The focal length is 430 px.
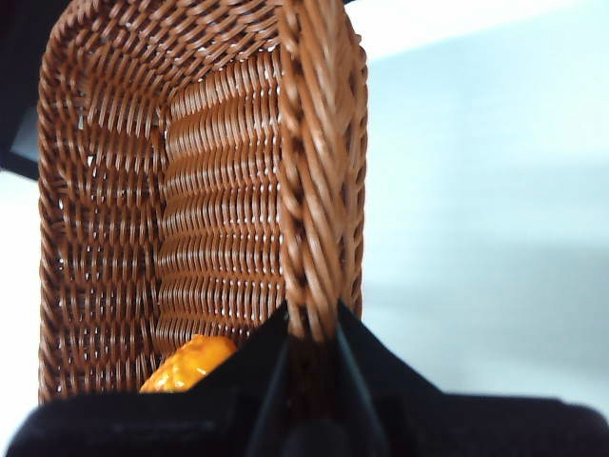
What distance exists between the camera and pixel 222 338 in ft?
0.668

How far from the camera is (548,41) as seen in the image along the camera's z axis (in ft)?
0.939

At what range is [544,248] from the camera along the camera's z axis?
24.9 cm

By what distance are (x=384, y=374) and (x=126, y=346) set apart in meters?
0.199

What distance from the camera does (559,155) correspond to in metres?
0.261

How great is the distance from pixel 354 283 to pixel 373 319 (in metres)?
0.168

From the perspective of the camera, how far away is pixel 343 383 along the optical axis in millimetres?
103

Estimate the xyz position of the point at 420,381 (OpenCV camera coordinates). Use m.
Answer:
(0.021, 0.031, 0.086)

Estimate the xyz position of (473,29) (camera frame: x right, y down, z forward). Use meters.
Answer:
(0.120, -0.146, 0.320)

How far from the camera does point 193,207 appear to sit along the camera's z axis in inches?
9.19

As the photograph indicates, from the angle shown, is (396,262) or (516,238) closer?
(516,238)

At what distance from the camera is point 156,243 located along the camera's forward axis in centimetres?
25.6

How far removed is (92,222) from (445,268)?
8.33 inches

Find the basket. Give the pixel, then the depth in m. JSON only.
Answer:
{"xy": [220, 190], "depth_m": 0.218}

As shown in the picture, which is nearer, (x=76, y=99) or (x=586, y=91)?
(x=76, y=99)

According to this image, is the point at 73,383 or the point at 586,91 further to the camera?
the point at 586,91

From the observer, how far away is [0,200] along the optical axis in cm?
69.6

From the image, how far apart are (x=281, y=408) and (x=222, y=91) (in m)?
0.170
